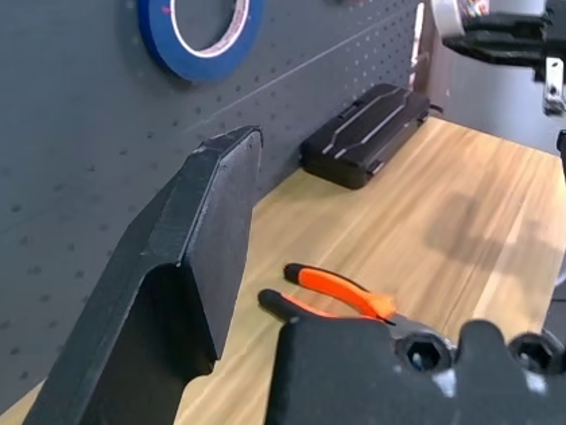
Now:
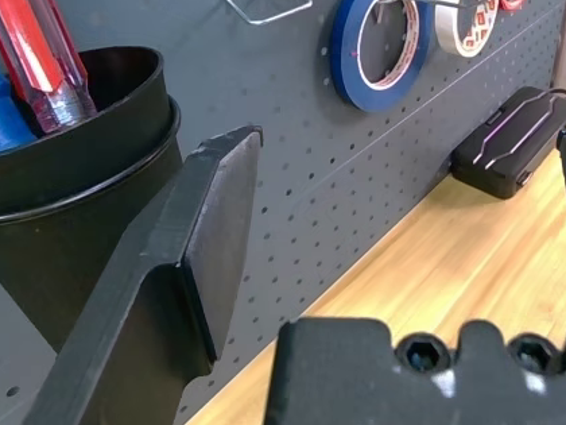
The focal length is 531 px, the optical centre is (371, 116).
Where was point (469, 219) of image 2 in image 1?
[318, 210]
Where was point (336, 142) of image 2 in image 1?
[153, 114]
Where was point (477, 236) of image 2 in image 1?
[325, 225]
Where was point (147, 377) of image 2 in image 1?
on the gripper
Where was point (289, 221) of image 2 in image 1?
[93, 203]
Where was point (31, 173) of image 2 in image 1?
out of view
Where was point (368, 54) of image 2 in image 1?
[187, 16]
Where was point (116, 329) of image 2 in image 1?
on the gripper
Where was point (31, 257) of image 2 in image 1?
out of view
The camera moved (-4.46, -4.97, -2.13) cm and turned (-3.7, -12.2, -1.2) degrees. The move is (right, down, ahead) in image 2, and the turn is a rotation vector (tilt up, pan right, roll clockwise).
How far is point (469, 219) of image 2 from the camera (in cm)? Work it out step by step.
Match in image 1: (318, 210)
Lens distortion: small
Corrected for the turn = (318, 210) rotated by (3.7, 12.2, 1.2) degrees = (430, 175)
Disparity in y = 175 - 219 = -44 px
Pixels from centre = 175 - 116 = 59 px
Depth = (focal length * move down - pixels from centre * move ahead) / disparity = (531 * (-4.97) - 59 * (-2.13)) / (-44) = (-2639.07 - (-125.67)) / (-44) = -2513.4 / (-44) = 57.1 cm
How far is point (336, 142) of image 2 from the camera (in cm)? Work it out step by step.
Match in image 1: (153, 114)
Lens distortion: small
Corrected for the turn = (153, 114) rotated by (3.7, 12.2, 1.2) degrees = (276, 78)
Disparity in y = 78 - 142 = -64 px
Pixels from centre = 78 - 116 = -38 px
Depth = (focal length * move down - pixels from centre * move ahead) / disparity = (531 * (-4.97) - (-38) * (-2.13)) / (-64) = (-2639.07 - 80.94) / (-64) = -2720.01 / (-64) = 42.5 cm
